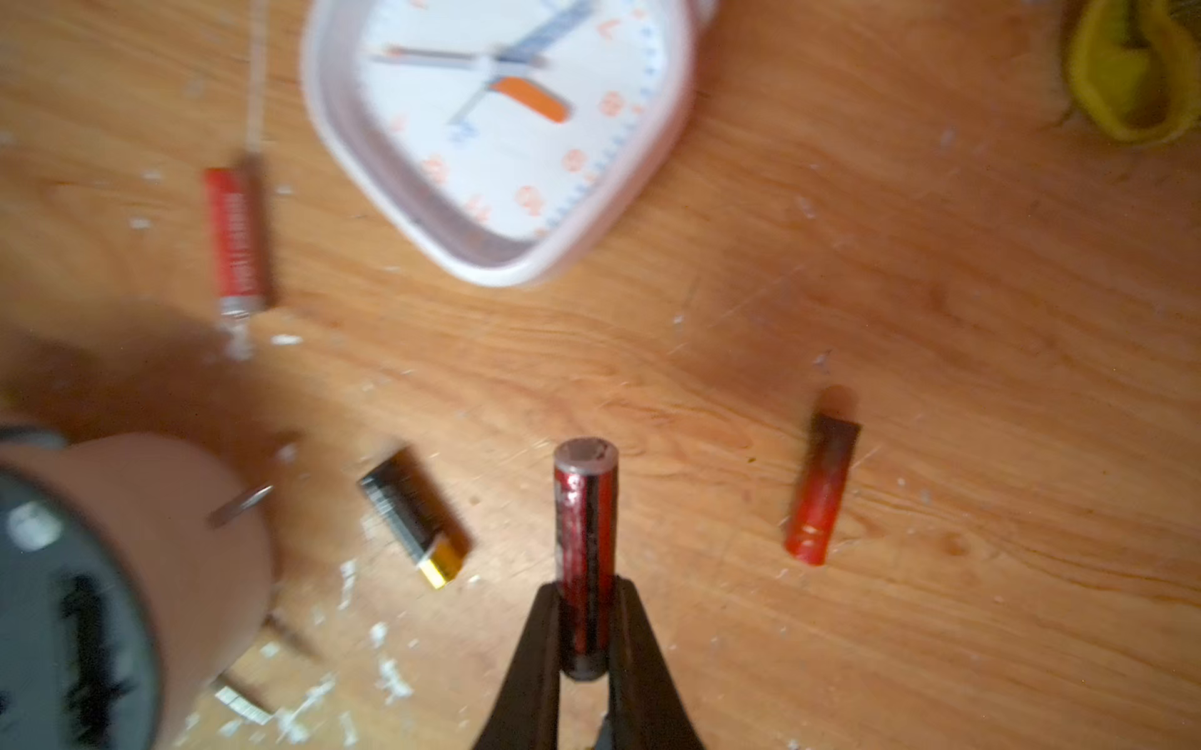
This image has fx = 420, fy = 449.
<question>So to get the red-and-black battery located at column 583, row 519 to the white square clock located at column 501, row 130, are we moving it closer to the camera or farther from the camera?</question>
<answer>farther</answer>
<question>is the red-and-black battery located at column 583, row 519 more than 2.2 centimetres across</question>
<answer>no</answer>
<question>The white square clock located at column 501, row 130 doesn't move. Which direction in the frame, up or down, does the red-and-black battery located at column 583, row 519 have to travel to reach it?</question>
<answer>up</answer>
